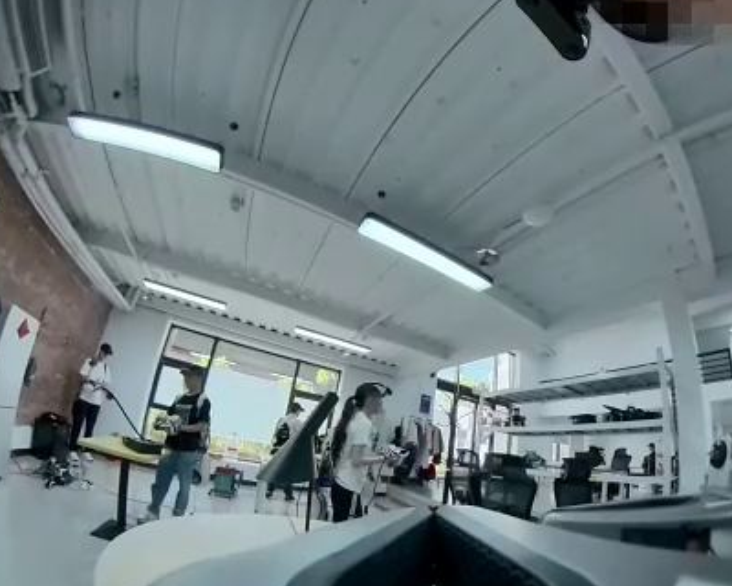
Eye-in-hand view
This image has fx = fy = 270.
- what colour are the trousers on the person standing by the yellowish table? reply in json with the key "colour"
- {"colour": "blue"}
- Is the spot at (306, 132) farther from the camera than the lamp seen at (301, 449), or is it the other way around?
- The spot at (306, 132)
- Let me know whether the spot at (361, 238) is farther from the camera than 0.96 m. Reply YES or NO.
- YES
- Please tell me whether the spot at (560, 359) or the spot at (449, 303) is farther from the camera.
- The spot at (560, 359)
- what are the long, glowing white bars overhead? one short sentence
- they're ceiling lights.
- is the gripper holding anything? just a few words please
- nothing that i can see
